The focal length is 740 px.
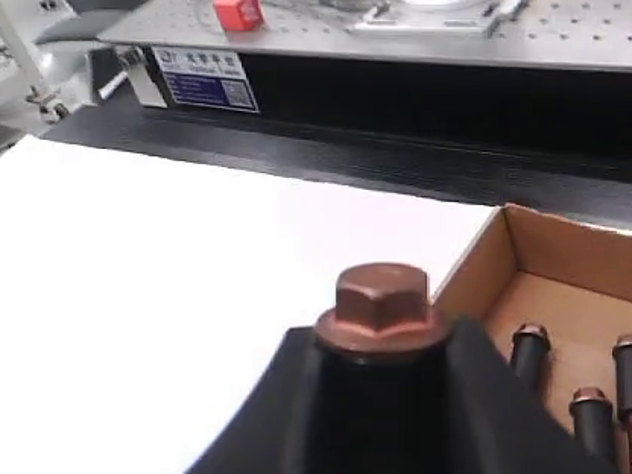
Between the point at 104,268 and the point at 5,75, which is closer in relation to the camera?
the point at 104,268

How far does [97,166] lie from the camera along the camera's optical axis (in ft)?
2.16

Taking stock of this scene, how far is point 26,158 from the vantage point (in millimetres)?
703

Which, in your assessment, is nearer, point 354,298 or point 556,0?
point 354,298

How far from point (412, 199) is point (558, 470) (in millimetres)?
425

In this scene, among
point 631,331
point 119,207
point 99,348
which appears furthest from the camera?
point 119,207

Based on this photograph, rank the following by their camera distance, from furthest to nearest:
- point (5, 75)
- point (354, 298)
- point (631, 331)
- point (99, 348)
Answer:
1. point (5, 75)
2. point (99, 348)
3. point (631, 331)
4. point (354, 298)

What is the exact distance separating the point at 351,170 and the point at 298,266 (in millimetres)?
108

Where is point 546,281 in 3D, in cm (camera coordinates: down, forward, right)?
(2.5, 40.8, 12.8)

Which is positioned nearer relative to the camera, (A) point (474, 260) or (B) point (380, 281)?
(B) point (380, 281)

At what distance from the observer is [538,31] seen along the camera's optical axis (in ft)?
1.75

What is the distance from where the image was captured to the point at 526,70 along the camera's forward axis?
507mm

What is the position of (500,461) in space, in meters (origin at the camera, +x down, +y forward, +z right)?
(0.026, 0.088, 0.022)

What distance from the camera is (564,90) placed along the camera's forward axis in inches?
19.68

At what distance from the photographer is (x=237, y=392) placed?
0.42m

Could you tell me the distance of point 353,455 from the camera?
105mm

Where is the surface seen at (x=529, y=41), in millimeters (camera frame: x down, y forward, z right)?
(-142, 525, 156)

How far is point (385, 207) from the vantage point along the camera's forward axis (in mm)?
504

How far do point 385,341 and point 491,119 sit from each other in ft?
1.55

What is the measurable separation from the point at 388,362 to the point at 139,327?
1.329 ft

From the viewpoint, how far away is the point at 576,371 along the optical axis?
1.196 feet

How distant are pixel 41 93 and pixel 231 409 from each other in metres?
1.97
